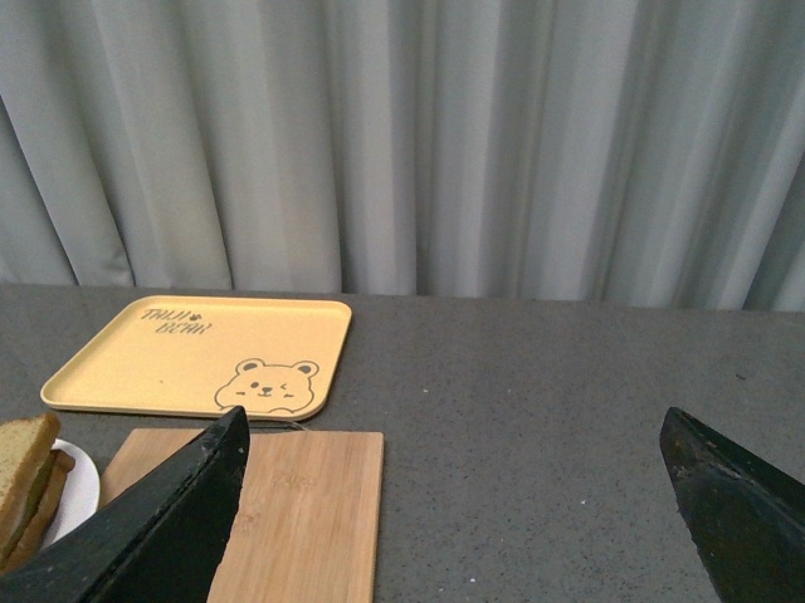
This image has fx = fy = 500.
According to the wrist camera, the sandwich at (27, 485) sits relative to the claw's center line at 218 mm down.
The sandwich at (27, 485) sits 355 mm from the camera.
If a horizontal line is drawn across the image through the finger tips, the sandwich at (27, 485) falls below it.
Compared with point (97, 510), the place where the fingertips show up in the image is higher.
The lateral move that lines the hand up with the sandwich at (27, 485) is 277 mm left.
